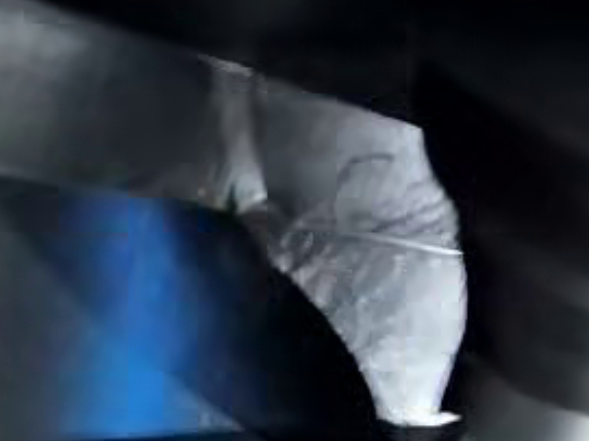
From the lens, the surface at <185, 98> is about 117mm away.
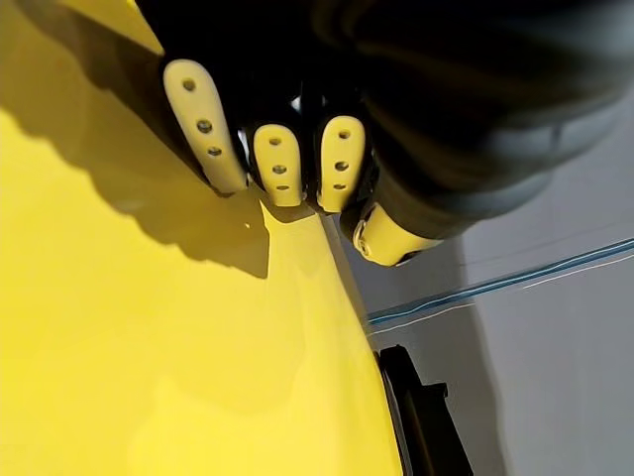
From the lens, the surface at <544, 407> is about 906mm away.
